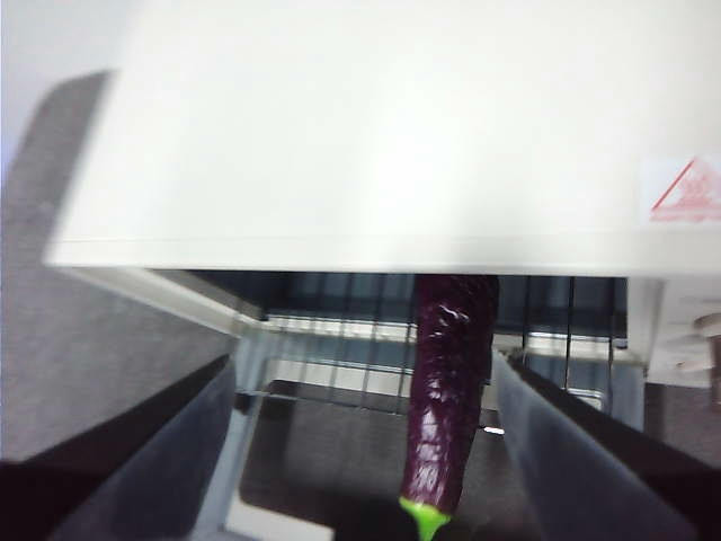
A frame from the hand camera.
Which has the larger depth value, the eggplant seen at (451,373) or the spot at (524,35)? Answer: The eggplant seen at (451,373).
How far apart, point to point, are the spot at (692,343) and the eggplant seen at (451,373) in cm? Answer: Approximately 10.3 cm.
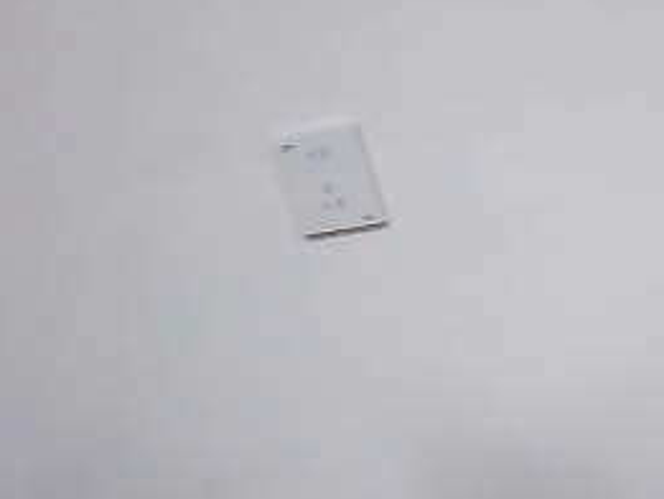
Which has the larger depth value, the spot at (487,39) or the spot at (21,42)? Answer: The spot at (21,42).
How far apart, point to point, are the spot at (227,39) and the spot at (143,204) in cm? Answer: Approximately 18.6 cm.
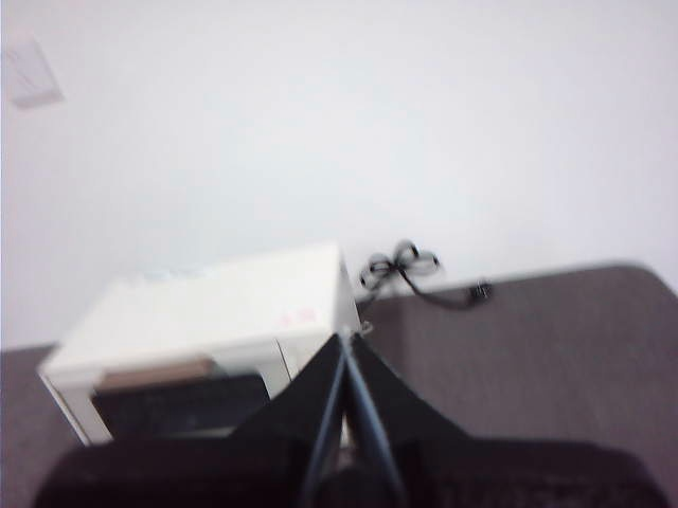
Which has the larger depth value, the spot at (53,287) or the oven seen at (213,329)? Answer: The spot at (53,287).
How far apart, point to point, are the spot at (370,234) and the oven seen at (213,329) in cm? Answer: Approximately 38.7 cm.
